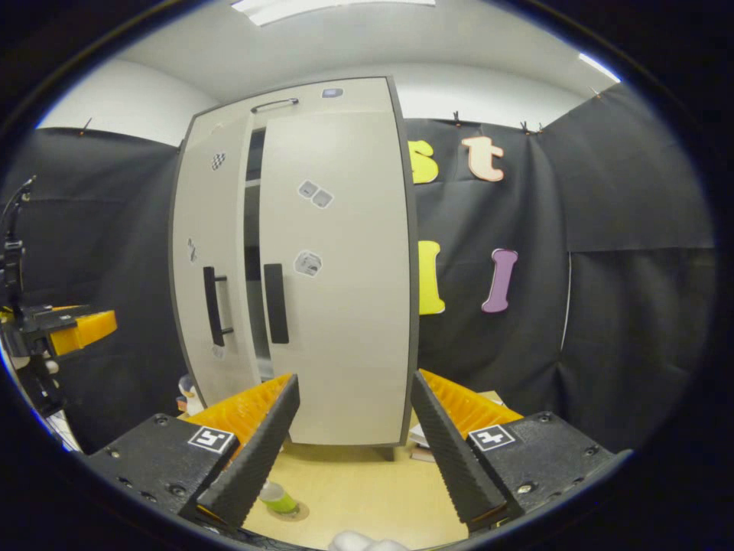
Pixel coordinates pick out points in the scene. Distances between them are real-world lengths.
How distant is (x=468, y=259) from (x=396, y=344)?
65.5cm

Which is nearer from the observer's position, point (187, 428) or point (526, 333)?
point (187, 428)

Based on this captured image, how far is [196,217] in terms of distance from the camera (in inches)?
14.70

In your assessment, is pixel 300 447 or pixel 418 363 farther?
pixel 418 363

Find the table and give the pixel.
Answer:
(356, 483)

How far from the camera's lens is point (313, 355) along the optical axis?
409mm

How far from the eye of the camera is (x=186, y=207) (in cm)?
37.9

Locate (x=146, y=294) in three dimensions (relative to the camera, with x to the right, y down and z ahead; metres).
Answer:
(-1.037, 0.094, 0.799)

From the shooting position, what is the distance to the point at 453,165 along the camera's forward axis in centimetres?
89.1

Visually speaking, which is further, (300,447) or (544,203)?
(544,203)

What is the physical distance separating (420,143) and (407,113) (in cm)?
21.0

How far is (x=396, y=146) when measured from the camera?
378mm

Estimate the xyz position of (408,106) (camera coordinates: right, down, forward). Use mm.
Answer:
(217, -907, 886)

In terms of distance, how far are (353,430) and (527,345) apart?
92.3 centimetres

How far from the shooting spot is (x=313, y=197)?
0.385 metres

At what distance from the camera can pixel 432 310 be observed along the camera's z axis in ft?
3.113

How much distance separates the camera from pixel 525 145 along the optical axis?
820 millimetres

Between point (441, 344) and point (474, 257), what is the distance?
430 mm

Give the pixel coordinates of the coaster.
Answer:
(291,511)
